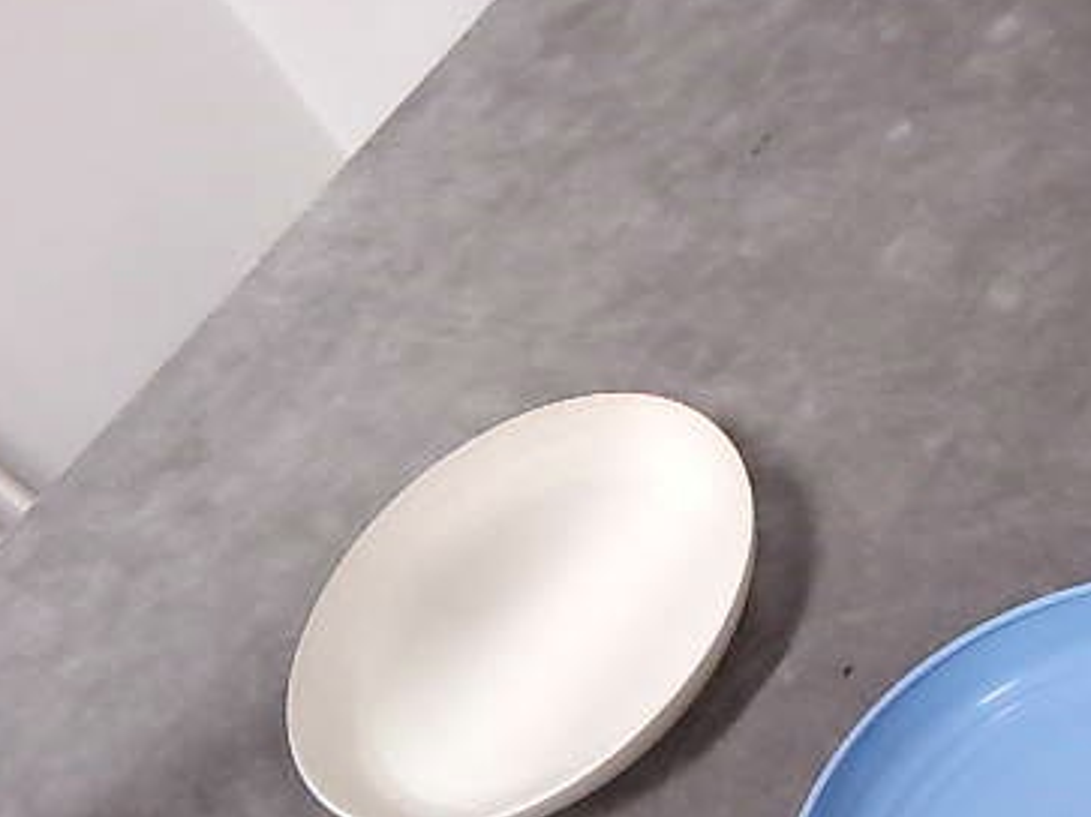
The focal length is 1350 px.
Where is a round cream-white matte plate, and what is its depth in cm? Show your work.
Location: (536, 605)
Opposite edges: (335, 808), (718, 426)
Span in the image = sqrt((718 - 335)^2 + (808 - 426)^2) = 541 px
Actual span ≈ 19.5 cm
Depth = focal length * actual span / span in the image = 1350 * 19.5 / 541 = 48.7 cm
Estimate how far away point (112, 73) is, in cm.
127.2
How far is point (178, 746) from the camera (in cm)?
58.5
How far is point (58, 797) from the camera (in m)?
0.600
